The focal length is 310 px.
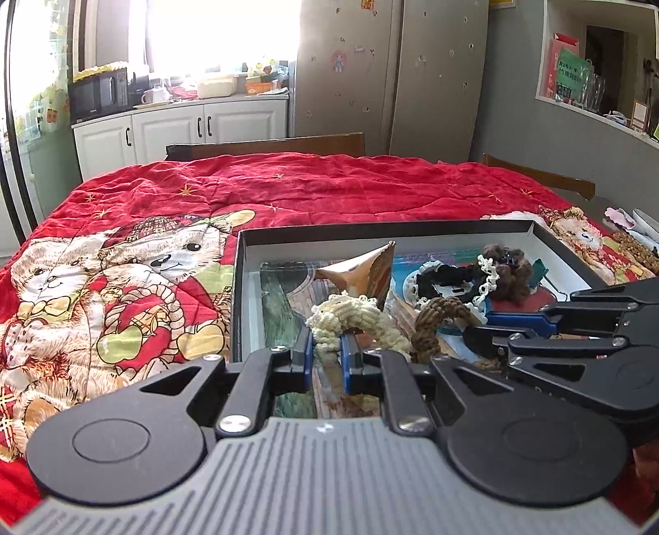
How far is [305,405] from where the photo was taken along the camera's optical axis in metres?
0.154

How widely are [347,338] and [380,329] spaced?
0.043 m

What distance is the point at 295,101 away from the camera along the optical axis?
118.8 cm

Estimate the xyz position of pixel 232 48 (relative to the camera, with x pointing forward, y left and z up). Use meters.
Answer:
(1.609, 0.624, 1.421)

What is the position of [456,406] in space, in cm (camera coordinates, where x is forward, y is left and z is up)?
(6.7, -3.3, -3.7)

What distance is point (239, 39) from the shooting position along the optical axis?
158.1cm

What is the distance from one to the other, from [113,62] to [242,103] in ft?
3.706

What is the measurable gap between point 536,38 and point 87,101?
2.417m

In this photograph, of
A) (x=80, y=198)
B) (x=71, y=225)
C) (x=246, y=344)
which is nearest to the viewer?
(x=246, y=344)

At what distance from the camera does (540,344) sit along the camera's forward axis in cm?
12.6

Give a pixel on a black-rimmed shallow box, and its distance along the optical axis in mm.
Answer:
(237,288), 186 mm

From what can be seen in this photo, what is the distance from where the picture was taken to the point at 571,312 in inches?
5.57

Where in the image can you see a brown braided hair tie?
(437, 317)

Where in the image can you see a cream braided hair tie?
(354, 317)

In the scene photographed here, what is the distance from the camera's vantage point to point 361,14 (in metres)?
0.984

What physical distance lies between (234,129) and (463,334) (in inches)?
65.37

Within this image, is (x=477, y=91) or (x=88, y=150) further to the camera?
(x=88, y=150)

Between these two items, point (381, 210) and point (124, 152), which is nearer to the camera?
point (381, 210)

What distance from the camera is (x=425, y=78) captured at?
3.893 ft

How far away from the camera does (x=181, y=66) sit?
1612mm
